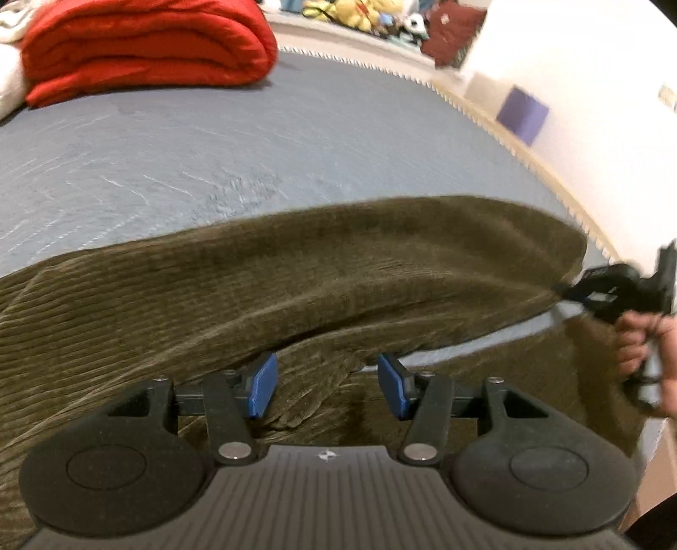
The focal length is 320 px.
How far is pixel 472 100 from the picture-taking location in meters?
1.404

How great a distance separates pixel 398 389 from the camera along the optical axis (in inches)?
3.99

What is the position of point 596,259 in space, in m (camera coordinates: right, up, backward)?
(0.793, 0.076, -0.687)

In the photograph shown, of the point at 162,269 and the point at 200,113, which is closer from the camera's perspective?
the point at 162,269

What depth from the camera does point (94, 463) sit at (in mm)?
44

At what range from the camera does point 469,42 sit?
1.087 metres

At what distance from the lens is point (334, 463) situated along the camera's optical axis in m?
0.058

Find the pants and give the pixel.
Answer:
(295, 270)

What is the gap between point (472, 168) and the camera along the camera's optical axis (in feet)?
2.271

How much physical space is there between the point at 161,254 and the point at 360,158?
392 mm

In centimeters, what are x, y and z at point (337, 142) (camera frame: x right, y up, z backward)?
(1.1, 25.5, -52.8)

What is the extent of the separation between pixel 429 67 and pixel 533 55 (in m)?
0.615

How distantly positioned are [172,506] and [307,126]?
60.4cm

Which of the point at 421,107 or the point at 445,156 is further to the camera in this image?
the point at 421,107

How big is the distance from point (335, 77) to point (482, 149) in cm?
52.8

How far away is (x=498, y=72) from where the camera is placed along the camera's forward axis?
1.273 m

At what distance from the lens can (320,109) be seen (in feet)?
2.038

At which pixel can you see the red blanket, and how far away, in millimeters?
(143, 46), 411 millimeters

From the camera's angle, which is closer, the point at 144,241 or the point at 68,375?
the point at 68,375
